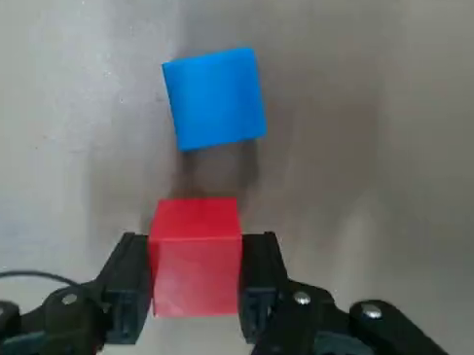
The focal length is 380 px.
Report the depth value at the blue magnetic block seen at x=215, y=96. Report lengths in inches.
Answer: 5.6 in.
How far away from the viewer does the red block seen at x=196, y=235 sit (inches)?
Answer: 5.1 in.
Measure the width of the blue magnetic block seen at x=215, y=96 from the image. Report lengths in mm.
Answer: 34 mm.
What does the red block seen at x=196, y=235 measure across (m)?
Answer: 0.031 m.
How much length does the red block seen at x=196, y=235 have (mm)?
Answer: 44 mm.
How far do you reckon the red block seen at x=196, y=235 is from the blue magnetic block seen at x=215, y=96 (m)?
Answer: 0.051 m.
